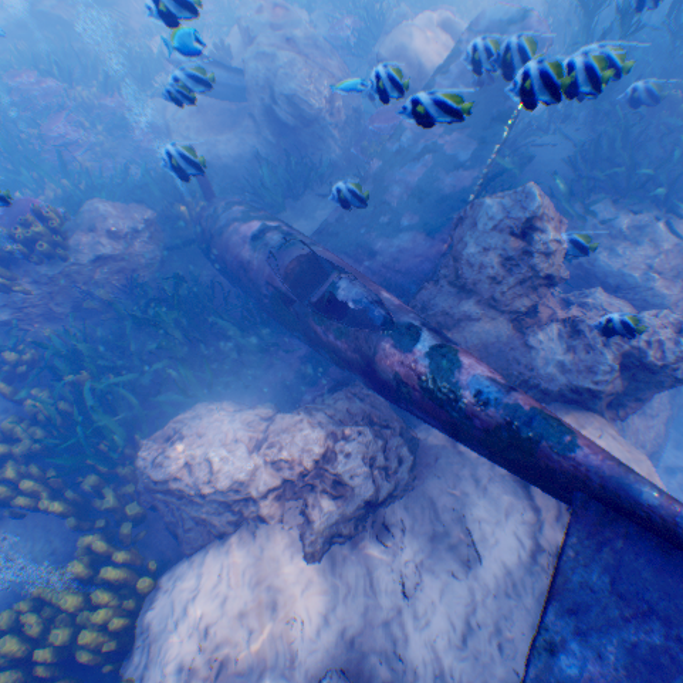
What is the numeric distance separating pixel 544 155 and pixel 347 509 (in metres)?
8.30

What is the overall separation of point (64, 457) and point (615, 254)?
8.91 m

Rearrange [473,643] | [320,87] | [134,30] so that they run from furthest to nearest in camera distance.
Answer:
[134,30], [320,87], [473,643]

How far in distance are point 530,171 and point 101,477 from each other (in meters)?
9.32

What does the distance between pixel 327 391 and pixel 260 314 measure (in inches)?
68.4

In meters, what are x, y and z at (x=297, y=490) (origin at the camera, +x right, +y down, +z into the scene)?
(-0.48, 1.67, 5.34)

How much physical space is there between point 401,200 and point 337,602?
20.0ft

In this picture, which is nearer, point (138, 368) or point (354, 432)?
point (354, 432)

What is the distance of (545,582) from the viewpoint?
4.45 m

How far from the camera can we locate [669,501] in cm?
330

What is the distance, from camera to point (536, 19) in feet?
24.8

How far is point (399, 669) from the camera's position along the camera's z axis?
453 centimetres

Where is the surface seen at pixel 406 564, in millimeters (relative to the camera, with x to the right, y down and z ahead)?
(723, 2390, 5077)

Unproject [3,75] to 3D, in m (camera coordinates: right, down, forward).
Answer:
(-10.25, -8.13, 13.90)

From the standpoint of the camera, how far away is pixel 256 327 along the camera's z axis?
7322 millimetres

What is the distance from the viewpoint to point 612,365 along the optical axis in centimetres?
522

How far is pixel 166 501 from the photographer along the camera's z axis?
5593 mm

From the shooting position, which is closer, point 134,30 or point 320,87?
point 320,87

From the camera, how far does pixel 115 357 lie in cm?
774

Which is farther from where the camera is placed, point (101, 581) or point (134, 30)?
point (134, 30)

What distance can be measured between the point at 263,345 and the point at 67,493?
3145 mm

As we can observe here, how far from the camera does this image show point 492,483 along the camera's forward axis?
5.04m

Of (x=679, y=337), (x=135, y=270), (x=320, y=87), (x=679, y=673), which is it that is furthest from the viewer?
(x=320, y=87)
